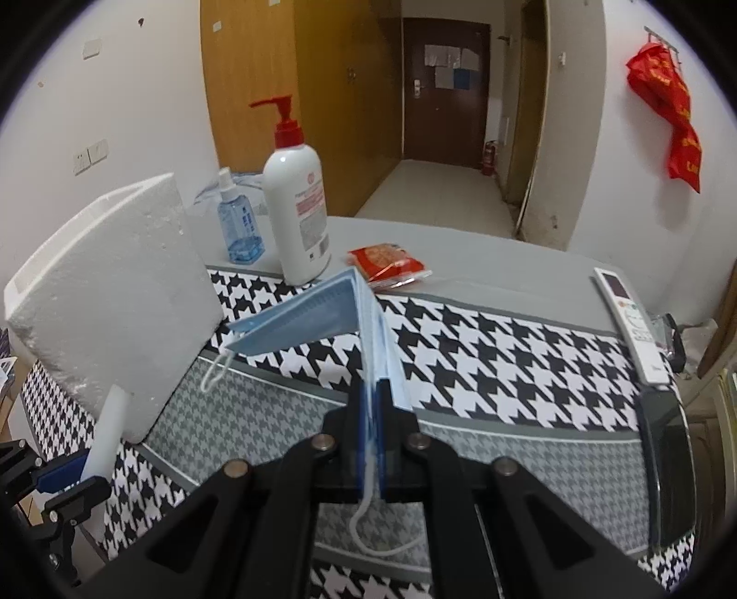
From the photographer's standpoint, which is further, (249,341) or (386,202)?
(386,202)

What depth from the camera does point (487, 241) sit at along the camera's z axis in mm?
359

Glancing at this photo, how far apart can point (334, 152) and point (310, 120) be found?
356 mm

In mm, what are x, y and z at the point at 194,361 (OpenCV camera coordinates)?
(-167, 46, 230)

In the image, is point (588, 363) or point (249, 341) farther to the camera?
point (588, 363)

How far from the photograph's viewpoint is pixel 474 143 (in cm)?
285.5

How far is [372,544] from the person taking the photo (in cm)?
12.9

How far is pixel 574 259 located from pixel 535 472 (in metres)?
0.33

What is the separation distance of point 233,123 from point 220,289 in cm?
134.9

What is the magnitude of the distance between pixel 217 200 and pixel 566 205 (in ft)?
5.48

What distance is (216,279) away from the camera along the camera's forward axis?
321 mm

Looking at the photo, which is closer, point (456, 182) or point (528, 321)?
point (528, 321)

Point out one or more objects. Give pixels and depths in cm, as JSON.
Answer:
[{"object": "blue face mask", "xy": [322, 318], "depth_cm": 15.6}, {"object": "houndstooth cloth", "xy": [483, 359], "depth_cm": 22.5}, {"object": "pump bottle", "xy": [299, 207], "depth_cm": 24.4}]

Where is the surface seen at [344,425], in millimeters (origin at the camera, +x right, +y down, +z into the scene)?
(-8, 36, 86)

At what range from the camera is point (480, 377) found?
8.35 inches

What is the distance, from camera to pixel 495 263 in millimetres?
322

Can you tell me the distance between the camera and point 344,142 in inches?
61.31

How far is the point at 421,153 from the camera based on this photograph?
3155 millimetres
